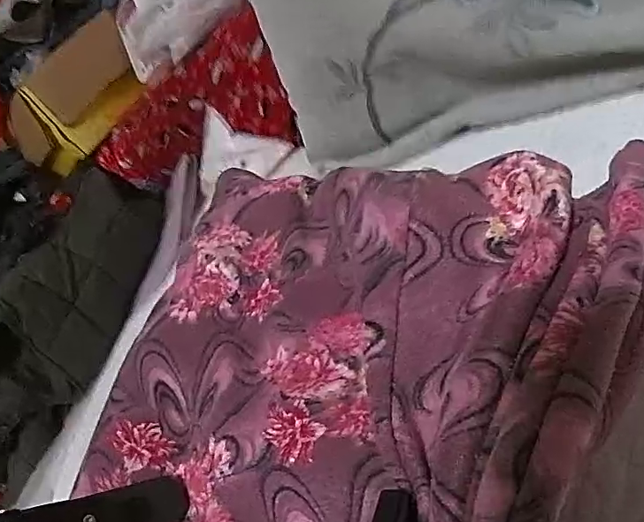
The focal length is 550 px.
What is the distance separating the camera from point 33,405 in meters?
0.604

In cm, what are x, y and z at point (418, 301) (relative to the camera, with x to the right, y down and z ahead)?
(2.5, 1.1, 13.9)

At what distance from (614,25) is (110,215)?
2.092ft

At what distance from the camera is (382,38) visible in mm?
368

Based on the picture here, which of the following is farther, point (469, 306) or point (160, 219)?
point (160, 219)

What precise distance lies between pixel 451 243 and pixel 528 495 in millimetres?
81

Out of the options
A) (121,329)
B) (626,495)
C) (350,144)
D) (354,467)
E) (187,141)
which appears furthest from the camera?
(187,141)

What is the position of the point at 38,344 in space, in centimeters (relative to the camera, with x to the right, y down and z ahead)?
(-35.2, 8.2, 59.7)

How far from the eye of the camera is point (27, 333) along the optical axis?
59.3 centimetres

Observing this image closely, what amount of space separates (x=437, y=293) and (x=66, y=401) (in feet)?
2.024

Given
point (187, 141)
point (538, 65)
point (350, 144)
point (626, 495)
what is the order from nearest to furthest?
point (626, 495) < point (538, 65) < point (350, 144) < point (187, 141)

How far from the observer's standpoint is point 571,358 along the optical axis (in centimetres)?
9.1

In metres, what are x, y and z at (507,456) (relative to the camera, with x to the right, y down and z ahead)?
(0.031, 0.033, 0.084)

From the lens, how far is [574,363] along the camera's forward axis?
90 mm

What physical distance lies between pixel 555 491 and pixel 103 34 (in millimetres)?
1109

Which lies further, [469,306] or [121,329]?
[121,329]

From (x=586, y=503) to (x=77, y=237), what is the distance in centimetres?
66.9

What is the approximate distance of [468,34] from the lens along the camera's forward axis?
32.8 cm

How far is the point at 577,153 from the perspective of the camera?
288 millimetres

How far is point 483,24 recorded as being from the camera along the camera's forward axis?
318 millimetres

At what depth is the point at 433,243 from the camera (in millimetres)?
150

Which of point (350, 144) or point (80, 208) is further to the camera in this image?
point (80, 208)

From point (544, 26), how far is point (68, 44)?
92.0cm
